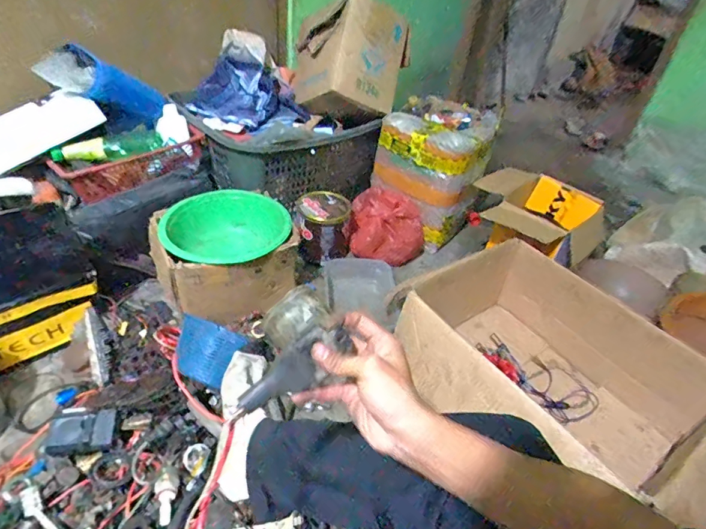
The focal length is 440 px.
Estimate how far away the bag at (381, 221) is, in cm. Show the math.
Opposite edges: (388, 188), (388, 264)
Real size ≈ 21.4 cm
Size in pixels = 264 − 188 = 76 px
Depth = focal length × real size ÷ size in pixels = 440 × 21.4 ÷ 76 = 123.9 cm
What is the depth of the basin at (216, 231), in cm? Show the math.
Opposite edges: (157, 227), (292, 227)
Real size ≈ 30.2 cm
Size in pixels = 292 − 157 = 135 px
Depth = focal length × real size ÷ size in pixels = 440 × 30.2 ÷ 135 = 98.4 cm
